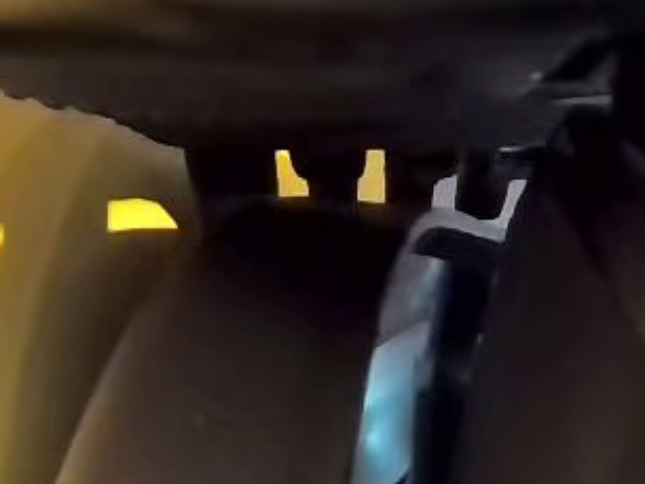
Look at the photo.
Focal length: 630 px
The spot at (320, 345) sits 72 millimeters from the camera.
Of the spot at (449, 404) and the spot at (117, 155), the more distant from the viewpoint is the spot at (117, 155).
Judging by eye, the spot at (316, 313) is 75 millimeters from the camera.
The distance between the lens and the spot at (248, 436) is 70 millimeters.
Of the spot at (113, 392) and the spot at (3, 121), the shallower in depth is the spot at (113, 392).
